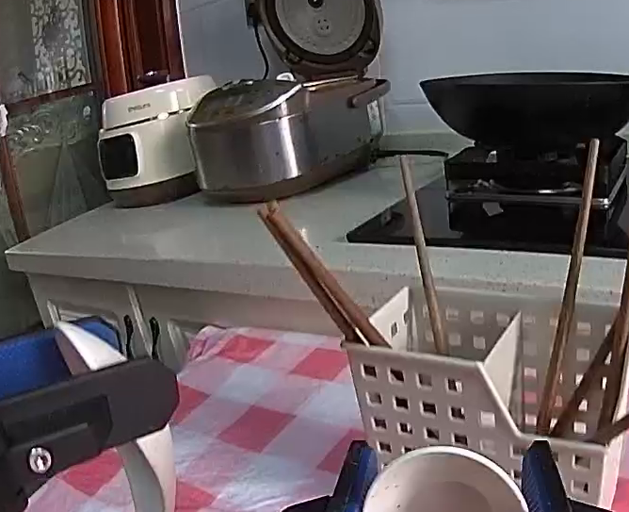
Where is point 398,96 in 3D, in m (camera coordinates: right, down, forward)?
(0.159, -0.322, 1.137)

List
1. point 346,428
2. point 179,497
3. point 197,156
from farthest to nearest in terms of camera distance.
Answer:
point 197,156, point 346,428, point 179,497

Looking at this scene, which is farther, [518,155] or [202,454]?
[518,155]

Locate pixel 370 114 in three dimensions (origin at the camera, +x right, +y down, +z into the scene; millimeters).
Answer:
(90, -246, 991)

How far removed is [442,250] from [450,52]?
0.61m

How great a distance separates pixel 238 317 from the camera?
0.73m

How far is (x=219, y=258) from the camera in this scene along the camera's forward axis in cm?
69.9

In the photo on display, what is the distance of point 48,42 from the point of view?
1.27 meters

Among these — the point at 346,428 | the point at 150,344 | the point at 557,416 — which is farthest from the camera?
the point at 150,344

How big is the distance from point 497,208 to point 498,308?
0.36 metres

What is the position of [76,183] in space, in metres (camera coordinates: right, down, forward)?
(-0.670, -0.210, 1.524)

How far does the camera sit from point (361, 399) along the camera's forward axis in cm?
32.7

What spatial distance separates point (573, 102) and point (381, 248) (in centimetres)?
27.2

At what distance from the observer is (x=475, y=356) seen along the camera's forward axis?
35.9 cm

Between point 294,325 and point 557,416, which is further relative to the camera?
point 294,325

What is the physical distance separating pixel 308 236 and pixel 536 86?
31.8 centimetres

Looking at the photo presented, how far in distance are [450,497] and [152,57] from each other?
1.47 meters

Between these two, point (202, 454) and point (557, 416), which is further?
point (202, 454)

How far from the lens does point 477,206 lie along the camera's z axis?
695 millimetres

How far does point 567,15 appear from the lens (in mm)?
891

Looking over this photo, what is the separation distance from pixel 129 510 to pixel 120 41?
4.103 feet

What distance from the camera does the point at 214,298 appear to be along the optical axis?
0.74m

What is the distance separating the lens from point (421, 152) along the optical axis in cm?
110.0
